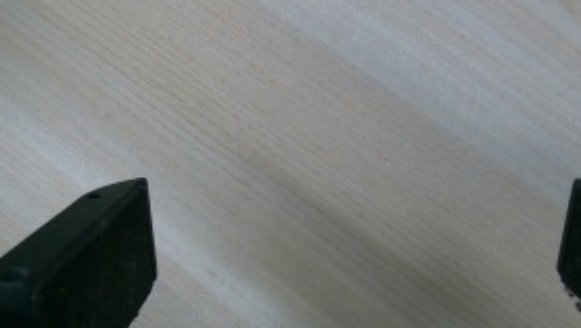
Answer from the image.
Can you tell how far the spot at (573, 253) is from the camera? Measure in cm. 8.6 centimeters
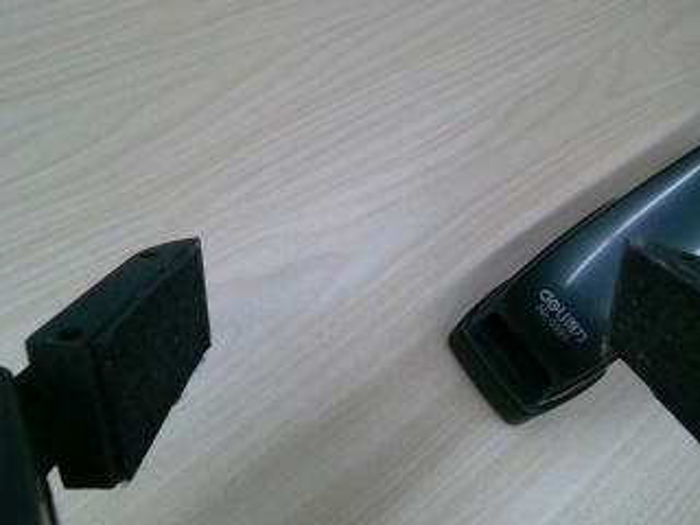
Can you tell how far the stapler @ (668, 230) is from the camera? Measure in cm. 17.3 centimeters
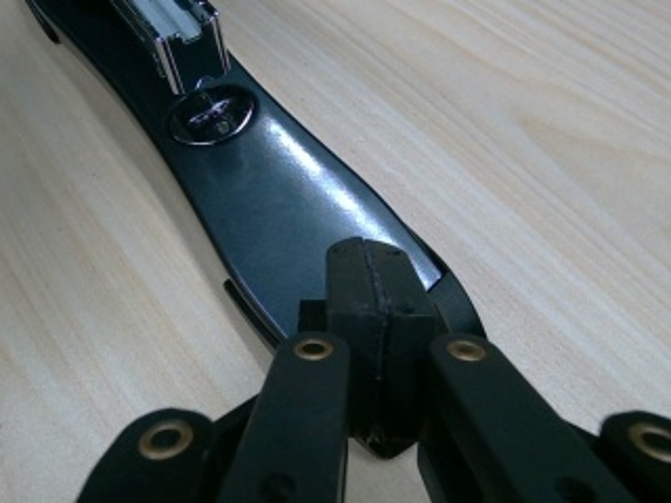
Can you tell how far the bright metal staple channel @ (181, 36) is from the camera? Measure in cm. 11.4 centimeters
